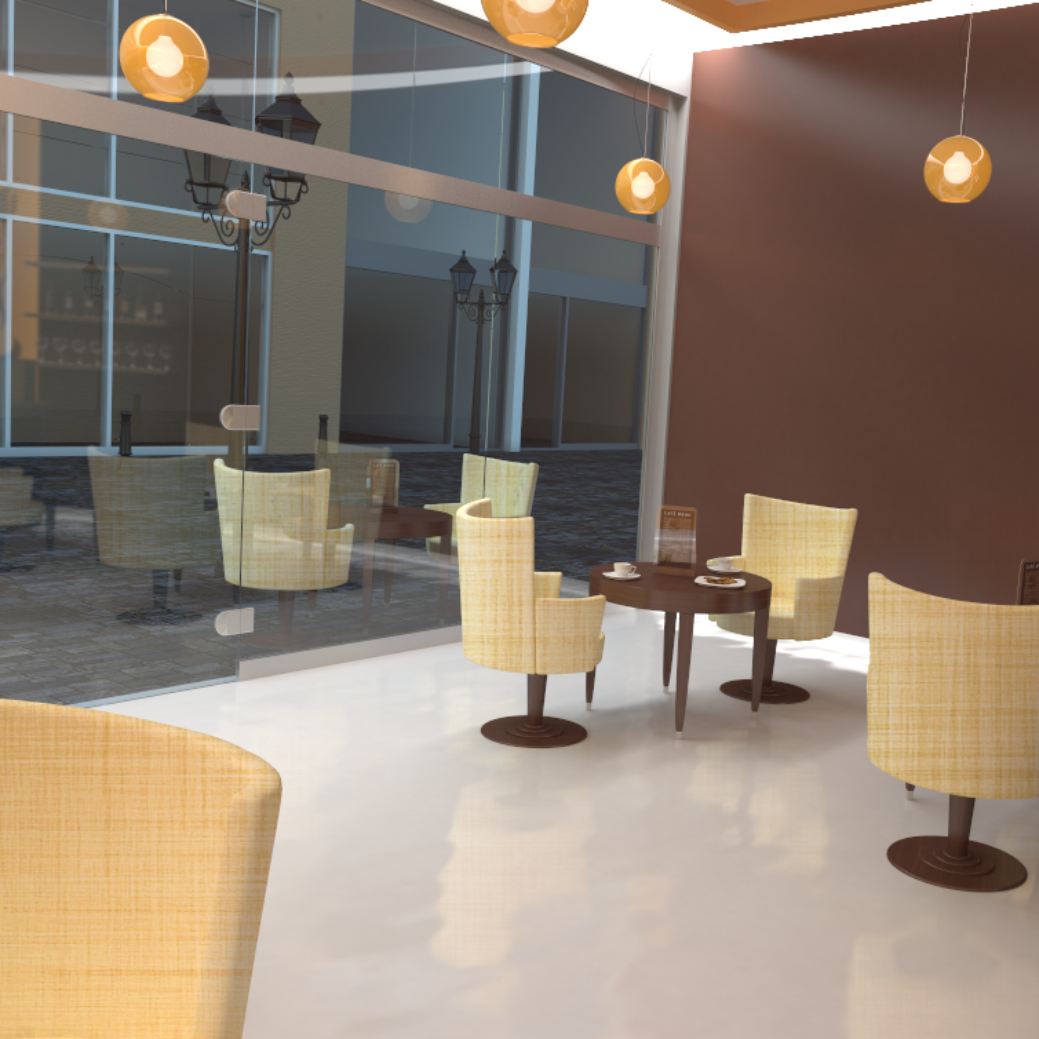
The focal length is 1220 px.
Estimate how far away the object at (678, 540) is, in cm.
587.3
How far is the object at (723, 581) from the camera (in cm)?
569.8
